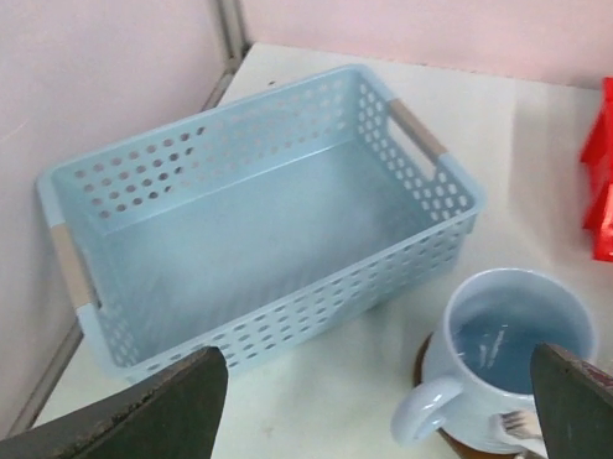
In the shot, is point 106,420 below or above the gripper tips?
below
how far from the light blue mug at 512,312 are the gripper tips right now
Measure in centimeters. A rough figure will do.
24 centimeters
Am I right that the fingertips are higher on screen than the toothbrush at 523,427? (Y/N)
Y
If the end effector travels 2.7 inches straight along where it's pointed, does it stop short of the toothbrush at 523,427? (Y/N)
N
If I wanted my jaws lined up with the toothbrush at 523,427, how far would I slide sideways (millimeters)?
right by 81 millimeters
